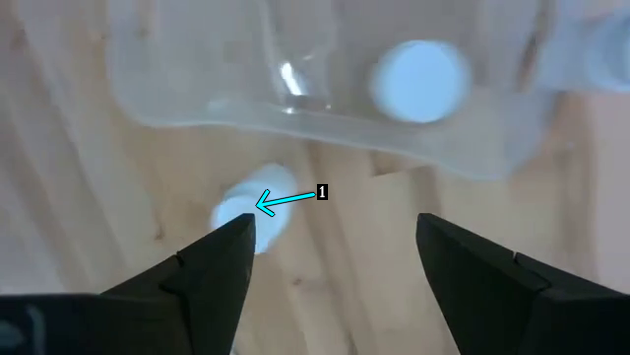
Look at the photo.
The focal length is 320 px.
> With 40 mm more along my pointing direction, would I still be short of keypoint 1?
yes
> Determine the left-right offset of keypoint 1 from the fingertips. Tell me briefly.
41 mm left to line up with keypoint 1.
